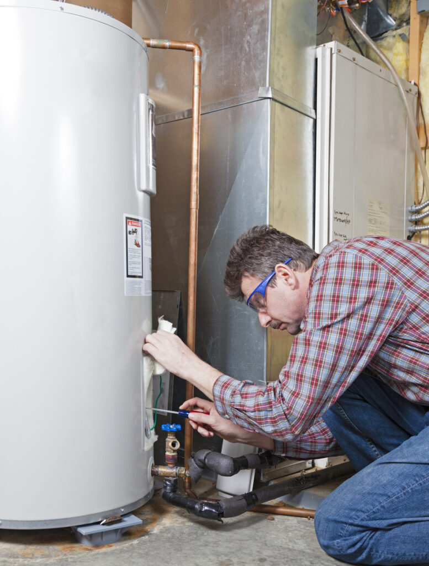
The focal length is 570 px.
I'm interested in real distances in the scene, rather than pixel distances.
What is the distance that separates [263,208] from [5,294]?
3.15ft

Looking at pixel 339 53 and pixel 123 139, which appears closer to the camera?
pixel 123 139

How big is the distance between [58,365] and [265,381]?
32.1 inches

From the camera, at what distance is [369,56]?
2.90 meters

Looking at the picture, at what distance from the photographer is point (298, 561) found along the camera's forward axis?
1.47 meters

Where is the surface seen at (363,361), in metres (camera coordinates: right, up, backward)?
(0.35, -0.19, -1.36)

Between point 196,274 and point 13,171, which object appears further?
point 196,274

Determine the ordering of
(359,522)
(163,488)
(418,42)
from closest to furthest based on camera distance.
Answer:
1. (359,522)
2. (163,488)
3. (418,42)

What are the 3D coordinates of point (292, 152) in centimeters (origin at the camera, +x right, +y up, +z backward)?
(29, 49, -216)

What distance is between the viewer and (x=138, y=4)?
252 centimetres

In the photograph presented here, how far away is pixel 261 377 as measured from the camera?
2.04 metres

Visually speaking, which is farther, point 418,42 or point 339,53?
point 418,42

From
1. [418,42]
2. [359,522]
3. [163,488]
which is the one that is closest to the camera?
[359,522]

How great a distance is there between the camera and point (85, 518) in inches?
59.9

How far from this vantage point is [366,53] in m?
2.91

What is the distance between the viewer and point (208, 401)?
1.78 meters

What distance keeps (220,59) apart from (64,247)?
111cm

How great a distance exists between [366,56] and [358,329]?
2.07 m

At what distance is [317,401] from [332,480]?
931mm

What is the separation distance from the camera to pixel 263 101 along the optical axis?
205 cm

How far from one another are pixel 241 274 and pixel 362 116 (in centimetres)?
120

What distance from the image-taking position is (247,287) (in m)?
1.59

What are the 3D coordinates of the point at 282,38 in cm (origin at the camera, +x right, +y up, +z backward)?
(25, 90, -211)
